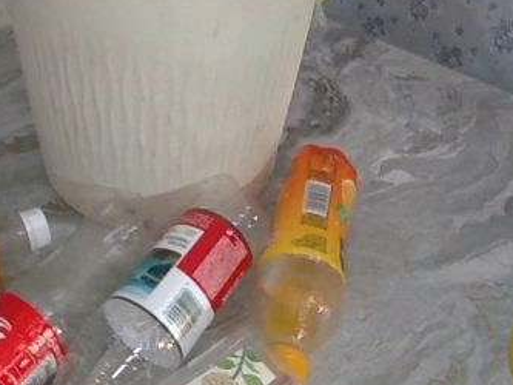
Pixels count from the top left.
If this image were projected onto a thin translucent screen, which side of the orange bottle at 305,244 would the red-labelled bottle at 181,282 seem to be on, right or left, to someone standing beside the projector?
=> left
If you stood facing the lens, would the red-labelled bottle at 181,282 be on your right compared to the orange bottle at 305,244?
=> yes
